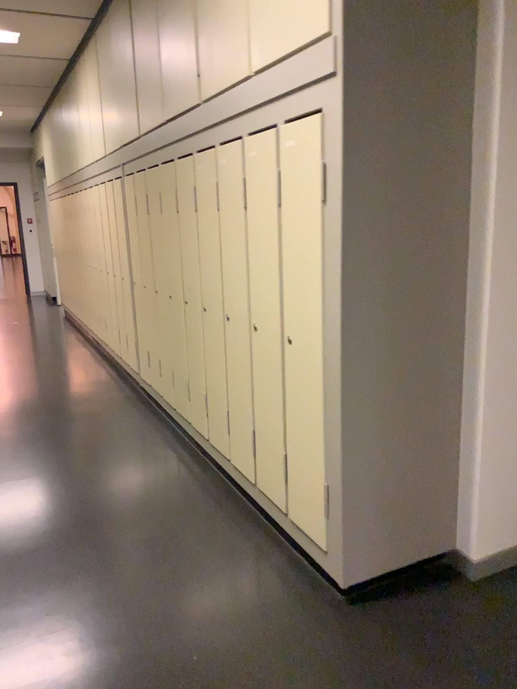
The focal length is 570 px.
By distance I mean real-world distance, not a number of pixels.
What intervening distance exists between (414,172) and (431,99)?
24 centimetres

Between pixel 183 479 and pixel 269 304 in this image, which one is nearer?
pixel 269 304

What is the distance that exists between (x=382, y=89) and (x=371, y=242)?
1.59 ft

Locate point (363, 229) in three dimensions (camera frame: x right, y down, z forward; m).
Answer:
(0.35, -0.35, 1.87)

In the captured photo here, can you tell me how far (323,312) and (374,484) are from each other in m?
0.66

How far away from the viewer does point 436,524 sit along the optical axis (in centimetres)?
230

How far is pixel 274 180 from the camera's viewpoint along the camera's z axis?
2.18m

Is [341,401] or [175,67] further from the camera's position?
[175,67]

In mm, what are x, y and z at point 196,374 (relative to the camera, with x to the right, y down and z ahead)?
(-356, 218, 3338)

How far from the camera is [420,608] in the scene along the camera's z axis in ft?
6.88

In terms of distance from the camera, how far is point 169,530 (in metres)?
2.67

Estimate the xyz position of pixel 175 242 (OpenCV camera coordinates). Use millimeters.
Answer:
(-492, -566, 3408)

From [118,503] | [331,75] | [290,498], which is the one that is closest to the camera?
[331,75]

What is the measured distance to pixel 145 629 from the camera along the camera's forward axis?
2025 millimetres

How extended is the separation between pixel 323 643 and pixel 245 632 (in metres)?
0.27

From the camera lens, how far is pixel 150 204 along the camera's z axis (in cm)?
386

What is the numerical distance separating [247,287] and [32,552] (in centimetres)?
151

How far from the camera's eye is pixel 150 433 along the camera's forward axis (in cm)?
393

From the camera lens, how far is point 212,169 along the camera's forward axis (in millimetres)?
2775

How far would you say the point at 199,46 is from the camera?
8.89 ft

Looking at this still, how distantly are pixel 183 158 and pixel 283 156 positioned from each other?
1225 mm

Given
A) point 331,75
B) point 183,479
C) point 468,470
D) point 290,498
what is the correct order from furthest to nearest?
point 183,479 > point 290,498 > point 468,470 > point 331,75

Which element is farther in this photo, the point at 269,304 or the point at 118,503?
the point at 118,503
